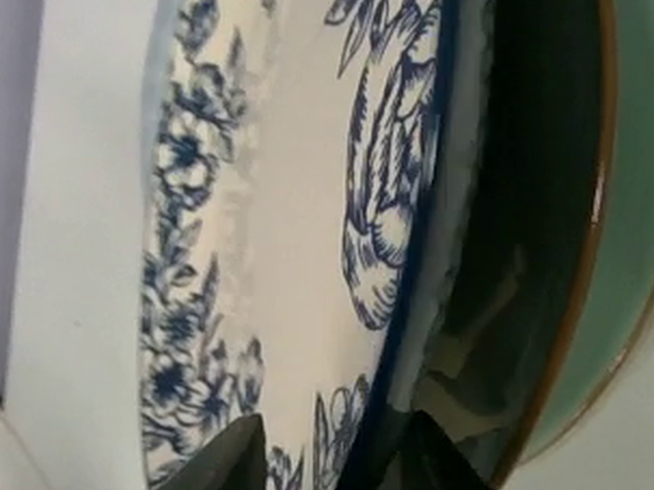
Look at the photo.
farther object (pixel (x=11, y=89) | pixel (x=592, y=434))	pixel (x=11, y=89)
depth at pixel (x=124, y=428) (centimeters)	48.0
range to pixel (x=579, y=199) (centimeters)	14.6
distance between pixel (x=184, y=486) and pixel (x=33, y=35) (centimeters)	52.4
